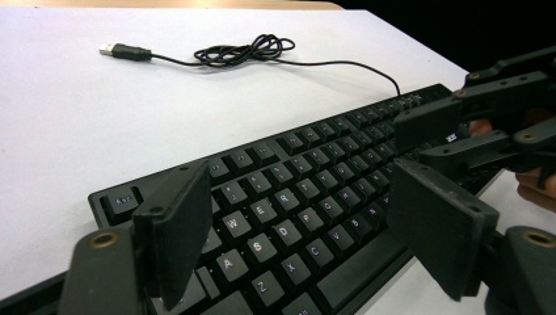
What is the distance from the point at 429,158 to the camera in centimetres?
15.6

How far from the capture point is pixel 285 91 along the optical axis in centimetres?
31.3

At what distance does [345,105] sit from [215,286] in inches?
9.76

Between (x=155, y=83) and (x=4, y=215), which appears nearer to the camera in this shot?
(x=4, y=215)

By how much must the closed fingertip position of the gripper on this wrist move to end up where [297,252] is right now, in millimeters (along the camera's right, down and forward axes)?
(1, 48, 51)

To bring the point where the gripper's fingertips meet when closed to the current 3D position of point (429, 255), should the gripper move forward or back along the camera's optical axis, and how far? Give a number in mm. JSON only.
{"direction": "back", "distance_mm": 36}

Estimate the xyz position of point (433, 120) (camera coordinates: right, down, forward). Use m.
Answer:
(0.101, -0.025, 0.185)

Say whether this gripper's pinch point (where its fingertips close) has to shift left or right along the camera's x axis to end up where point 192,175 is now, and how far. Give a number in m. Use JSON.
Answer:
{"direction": "left", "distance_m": 0.036}

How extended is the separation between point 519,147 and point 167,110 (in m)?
0.24

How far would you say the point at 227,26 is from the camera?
38.9cm

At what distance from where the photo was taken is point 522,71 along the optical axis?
0.18 meters

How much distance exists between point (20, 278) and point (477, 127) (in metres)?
0.28

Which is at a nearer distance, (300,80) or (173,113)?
(173,113)

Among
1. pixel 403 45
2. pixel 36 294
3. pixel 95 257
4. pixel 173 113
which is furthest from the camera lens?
pixel 403 45

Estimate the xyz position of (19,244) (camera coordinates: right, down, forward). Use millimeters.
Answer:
(-132, 45, 145)

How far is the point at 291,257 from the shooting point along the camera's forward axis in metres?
0.16

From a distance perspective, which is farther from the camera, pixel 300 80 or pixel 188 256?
pixel 300 80

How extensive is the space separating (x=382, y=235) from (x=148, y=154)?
0.17m

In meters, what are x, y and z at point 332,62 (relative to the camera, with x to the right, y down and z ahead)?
(0.067, -0.118, 0.351)

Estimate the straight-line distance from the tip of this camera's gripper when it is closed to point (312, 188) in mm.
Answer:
82

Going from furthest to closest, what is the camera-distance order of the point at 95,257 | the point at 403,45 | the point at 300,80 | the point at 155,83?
1. the point at 403,45
2. the point at 300,80
3. the point at 155,83
4. the point at 95,257

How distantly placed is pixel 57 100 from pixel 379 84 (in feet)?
1.16

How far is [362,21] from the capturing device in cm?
56.4

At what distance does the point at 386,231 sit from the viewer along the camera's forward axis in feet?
0.62

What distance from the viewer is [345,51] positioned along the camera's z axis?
434 millimetres

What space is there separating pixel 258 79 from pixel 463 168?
22.4cm

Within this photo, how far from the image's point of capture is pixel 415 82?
421 millimetres
